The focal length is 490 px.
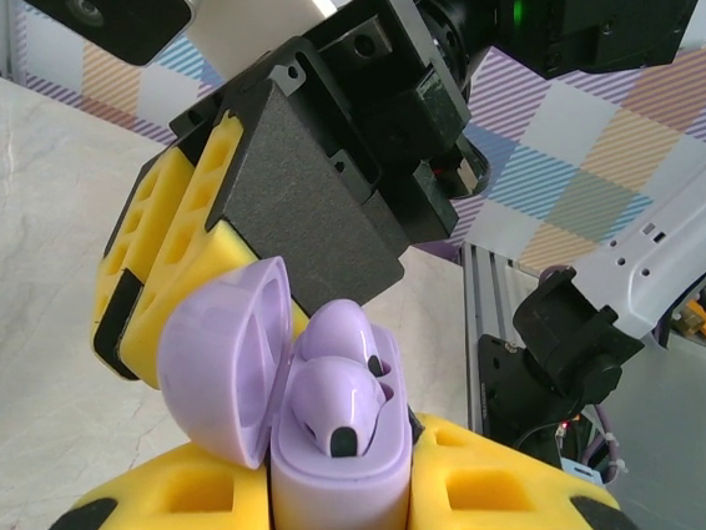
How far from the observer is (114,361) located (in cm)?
11.7

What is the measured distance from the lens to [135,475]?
0.214 feet

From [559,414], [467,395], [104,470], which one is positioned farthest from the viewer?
[467,395]

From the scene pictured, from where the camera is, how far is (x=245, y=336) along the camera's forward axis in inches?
2.74

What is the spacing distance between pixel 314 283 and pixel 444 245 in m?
0.653

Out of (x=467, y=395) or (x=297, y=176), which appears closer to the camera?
(x=297, y=176)

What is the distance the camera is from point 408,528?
0.064 meters

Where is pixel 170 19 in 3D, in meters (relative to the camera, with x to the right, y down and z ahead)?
(-0.048, -0.065, 0.126)

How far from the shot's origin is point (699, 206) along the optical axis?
341 mm

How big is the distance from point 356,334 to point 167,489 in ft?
0.112

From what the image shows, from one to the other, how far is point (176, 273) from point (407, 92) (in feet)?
0.229

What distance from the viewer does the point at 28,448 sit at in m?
0.297

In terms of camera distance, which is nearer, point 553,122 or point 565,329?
point 565,329

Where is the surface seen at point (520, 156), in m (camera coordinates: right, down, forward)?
(0.226, -0.146, 0.664)

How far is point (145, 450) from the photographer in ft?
1.060

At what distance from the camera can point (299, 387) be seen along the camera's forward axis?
2.68 inches

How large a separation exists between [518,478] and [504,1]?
190 mm

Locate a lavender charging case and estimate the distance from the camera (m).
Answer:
(336,509), 0.061 m
